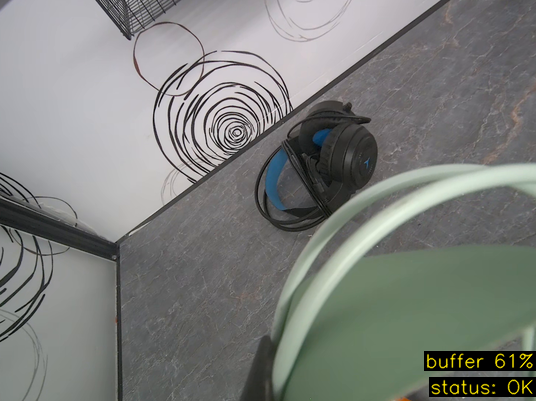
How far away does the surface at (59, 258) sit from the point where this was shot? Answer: About 55.3cm
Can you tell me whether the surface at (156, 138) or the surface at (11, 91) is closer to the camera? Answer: The surface at (11, 91)
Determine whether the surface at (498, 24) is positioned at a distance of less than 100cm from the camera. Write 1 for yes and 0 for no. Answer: 1
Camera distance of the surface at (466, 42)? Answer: About 45.2cm
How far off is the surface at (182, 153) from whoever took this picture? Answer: About 59.1cm
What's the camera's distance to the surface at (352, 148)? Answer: About 34.3cm
